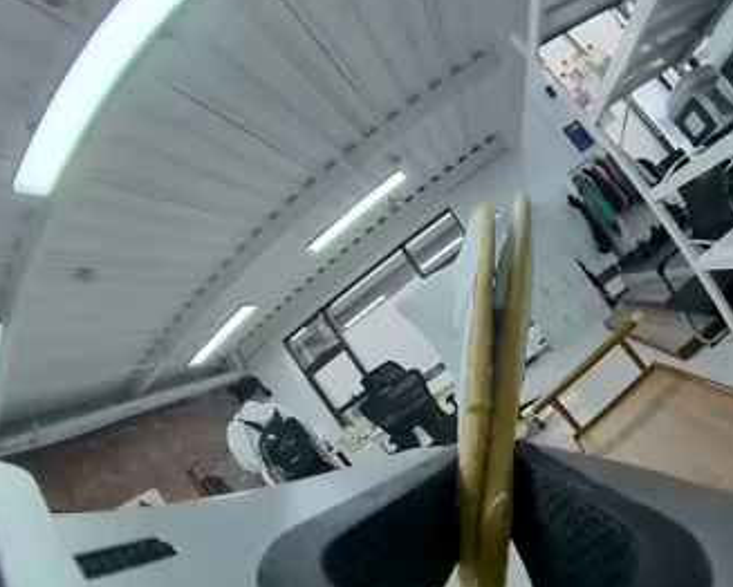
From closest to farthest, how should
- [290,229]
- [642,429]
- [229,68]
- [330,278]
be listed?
[642,429]
[229,68]
[290,229]
[330,278]

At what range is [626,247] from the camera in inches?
130.14

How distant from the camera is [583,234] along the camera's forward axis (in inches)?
143.93

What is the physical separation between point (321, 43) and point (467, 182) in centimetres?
301.1

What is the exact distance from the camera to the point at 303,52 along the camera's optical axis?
1.89 m

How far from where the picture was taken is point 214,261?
341.8 cm

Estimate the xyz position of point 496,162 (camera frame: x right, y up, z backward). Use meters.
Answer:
(1.693, 1.832, -4.206)

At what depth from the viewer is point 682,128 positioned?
81.8cm

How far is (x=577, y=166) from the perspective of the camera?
3.71 meters

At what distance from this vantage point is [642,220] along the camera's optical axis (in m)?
3.21

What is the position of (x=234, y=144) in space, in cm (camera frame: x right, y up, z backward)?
(-95.1, 99.2, -230.9)

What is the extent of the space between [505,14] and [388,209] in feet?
9.38

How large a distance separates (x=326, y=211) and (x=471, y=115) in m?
1.95

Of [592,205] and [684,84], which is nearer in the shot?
[684,84]

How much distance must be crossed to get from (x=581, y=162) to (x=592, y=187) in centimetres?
58.3

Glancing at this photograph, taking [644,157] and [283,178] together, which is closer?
[283,178]

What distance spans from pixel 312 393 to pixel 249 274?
88.39 inches

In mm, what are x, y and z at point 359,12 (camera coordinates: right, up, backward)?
(-164, 1685, -1763)

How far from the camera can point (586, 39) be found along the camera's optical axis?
12.099 ft

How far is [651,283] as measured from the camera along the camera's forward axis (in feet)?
8.07

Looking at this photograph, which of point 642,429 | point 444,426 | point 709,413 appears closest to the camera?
point 709,413

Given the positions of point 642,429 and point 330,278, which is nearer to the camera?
point 642,429

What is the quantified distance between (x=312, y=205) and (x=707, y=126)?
9.771ft
